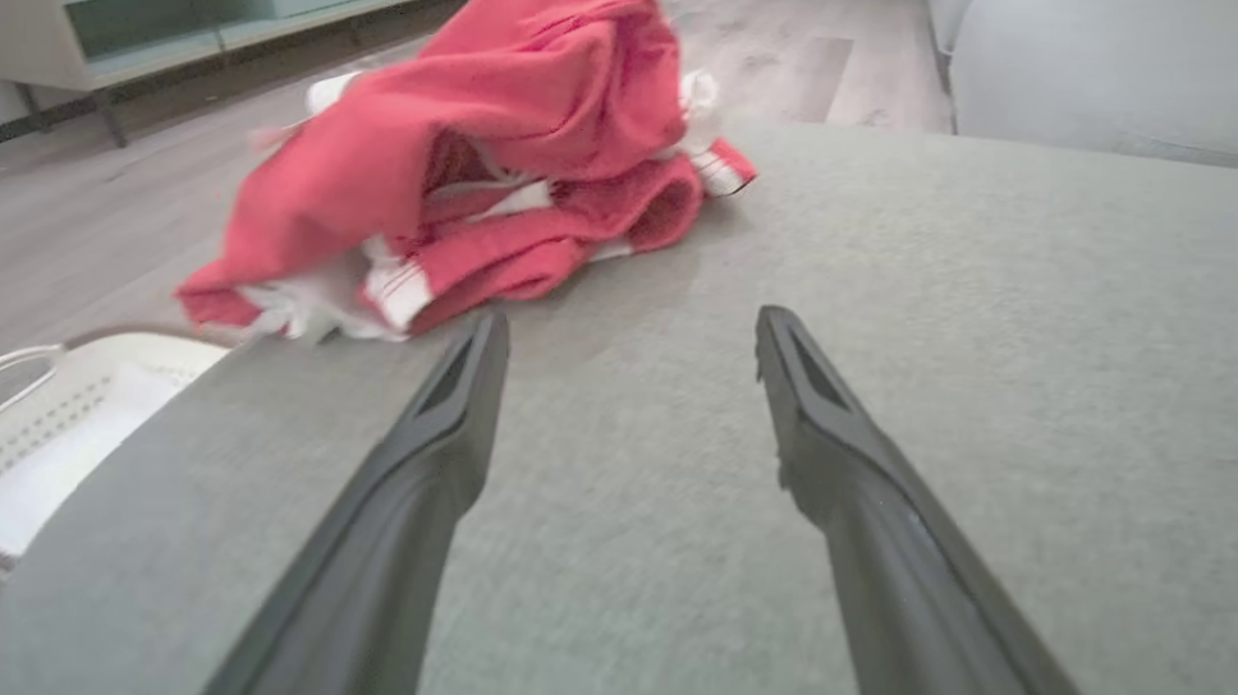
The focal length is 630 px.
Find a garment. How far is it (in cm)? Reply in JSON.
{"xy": [500, 146], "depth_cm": 24.2}
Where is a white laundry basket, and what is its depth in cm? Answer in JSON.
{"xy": [30, 435], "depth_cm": 55.4}
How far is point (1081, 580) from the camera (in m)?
0.158
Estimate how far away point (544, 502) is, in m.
0.187
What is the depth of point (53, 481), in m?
0.535
